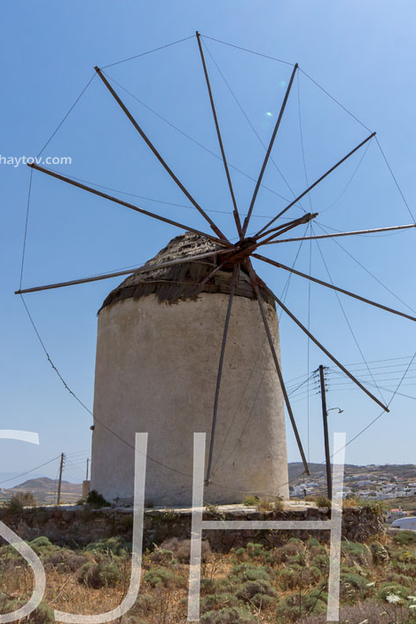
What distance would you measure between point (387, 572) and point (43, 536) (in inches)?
218

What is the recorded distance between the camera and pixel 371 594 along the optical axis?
6.20 meters

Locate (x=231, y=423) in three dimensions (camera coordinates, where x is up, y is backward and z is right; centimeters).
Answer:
(-218, -1050, 47)

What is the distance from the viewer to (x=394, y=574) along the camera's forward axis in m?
7.08

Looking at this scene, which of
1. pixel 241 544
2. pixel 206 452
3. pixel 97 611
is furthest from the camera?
pixel 206 452

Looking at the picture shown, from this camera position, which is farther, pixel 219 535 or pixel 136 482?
pixel 136 482

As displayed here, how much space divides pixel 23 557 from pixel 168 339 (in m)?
4.54

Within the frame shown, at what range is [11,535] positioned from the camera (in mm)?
9464

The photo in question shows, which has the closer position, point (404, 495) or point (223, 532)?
point (223, 532)

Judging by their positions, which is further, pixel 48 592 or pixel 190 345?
pixel 190 345

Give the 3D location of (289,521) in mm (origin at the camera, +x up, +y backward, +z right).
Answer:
(-3436, -8868, 1338)

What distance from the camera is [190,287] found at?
10.9m

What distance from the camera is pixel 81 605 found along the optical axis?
5.66 metres

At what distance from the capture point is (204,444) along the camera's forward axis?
10.0m

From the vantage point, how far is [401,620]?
193 inches

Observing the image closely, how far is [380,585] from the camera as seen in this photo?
6.53m

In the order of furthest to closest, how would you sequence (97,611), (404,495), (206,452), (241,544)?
(404,495) > (206,452) > (241,544) > (97,611)

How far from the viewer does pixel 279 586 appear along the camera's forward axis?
6.81 m

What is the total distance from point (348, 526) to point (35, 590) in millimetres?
5691

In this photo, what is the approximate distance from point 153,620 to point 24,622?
1.23 m

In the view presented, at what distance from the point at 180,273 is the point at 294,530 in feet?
17.5

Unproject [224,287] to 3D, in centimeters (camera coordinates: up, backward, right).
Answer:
(51, -1105, 35)

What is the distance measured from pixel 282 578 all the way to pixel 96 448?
5868 millimetres
